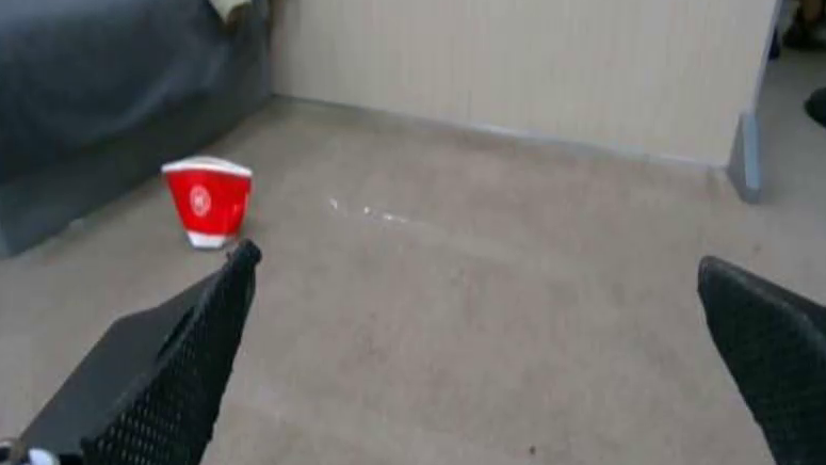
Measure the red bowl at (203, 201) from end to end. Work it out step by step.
Physical span ≈ 13.0 cm
Opposite edges: (177, 211), (251, 184)
Span in pixels = √((251 - 177)² + (211 - 184)²) = 79 px
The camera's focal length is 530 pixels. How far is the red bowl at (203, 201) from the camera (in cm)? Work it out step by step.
Distance from the camera = focal length × physical span / span in pixels = 530 × 13.0 / 79 = 87.2 cm
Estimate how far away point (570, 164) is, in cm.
118.2
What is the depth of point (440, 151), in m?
1.205
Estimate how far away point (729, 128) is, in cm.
116.1
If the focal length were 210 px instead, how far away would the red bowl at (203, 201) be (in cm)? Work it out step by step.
Distance from the camera = focal length × physical span / span in pixels = 210 × 13.0 / 79 = 34.6 cm
